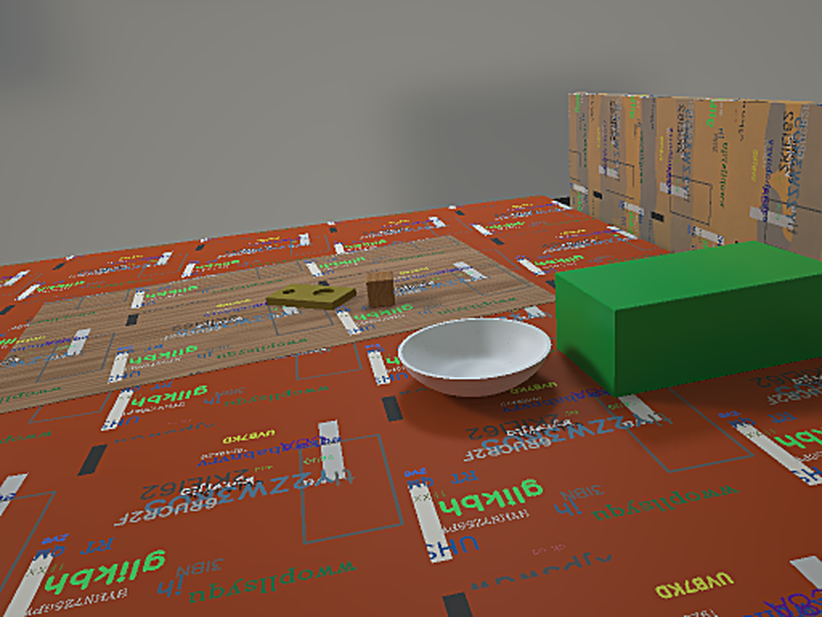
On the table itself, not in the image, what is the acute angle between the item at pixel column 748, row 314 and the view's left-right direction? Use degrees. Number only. 13
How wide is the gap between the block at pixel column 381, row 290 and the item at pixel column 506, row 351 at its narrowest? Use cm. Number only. 15.2
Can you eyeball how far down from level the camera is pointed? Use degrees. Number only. 20
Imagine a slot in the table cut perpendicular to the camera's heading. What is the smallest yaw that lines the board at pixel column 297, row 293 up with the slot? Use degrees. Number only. 26
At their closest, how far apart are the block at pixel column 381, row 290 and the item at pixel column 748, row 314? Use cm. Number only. 21.2
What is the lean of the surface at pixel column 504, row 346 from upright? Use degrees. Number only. 48
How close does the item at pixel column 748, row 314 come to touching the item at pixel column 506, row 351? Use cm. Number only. 2.4
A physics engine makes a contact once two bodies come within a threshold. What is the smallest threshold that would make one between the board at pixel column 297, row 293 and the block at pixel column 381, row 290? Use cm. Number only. 2.2
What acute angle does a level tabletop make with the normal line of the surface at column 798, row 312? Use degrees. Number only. 0
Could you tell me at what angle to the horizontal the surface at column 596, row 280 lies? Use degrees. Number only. 0
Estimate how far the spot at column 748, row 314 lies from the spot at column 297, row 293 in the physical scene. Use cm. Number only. 48.3
